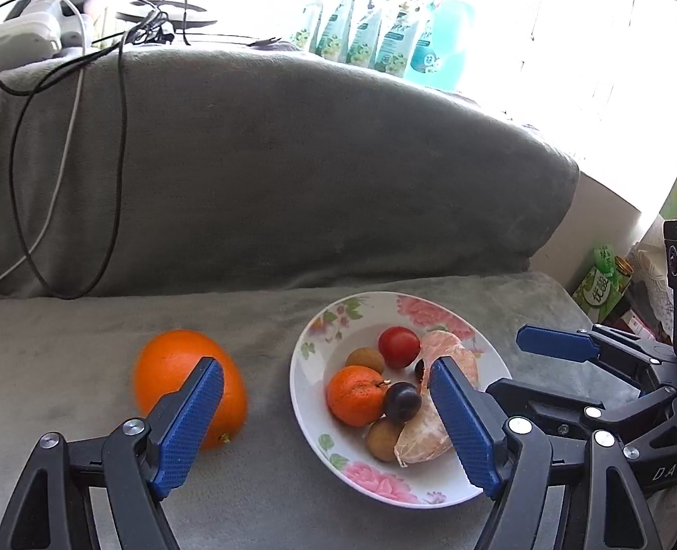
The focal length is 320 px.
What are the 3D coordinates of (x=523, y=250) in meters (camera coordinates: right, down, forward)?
(0.281, -0.036, 0.431)

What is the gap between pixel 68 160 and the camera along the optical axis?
156mm

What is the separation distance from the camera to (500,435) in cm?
6.7

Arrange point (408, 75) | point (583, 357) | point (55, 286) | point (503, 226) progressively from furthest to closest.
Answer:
point (408, 75), point (503, 226), point (55, 286), point (583, 357)

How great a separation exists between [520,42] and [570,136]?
67.7 cm

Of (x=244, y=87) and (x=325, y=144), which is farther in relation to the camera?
(x=325, y=144)

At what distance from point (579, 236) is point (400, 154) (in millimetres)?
526

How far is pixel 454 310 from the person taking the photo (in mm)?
326

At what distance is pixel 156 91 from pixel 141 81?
14 mm

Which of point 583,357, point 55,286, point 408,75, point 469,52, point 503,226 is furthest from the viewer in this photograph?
point 408,75

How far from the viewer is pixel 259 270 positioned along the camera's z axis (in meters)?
0.297

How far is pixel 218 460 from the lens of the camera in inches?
6.31

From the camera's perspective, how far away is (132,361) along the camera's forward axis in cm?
18.9

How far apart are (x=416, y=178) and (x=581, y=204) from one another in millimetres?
413

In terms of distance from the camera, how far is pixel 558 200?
38.2 cm

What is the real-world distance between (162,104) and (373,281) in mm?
262

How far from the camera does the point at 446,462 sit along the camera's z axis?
0.181 meters

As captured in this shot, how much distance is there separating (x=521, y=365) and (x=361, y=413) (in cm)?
20.3

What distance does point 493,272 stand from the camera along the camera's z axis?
1.411 ft

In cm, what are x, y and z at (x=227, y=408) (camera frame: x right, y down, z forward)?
(-5.6, 6.8, 14.7)

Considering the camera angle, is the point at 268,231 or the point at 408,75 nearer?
the point at 268,231

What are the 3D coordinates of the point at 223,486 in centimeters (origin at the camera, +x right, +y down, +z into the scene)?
(-6.5, 12.3, 14.9)

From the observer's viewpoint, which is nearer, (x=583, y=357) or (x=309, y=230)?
(x=583, y=357)
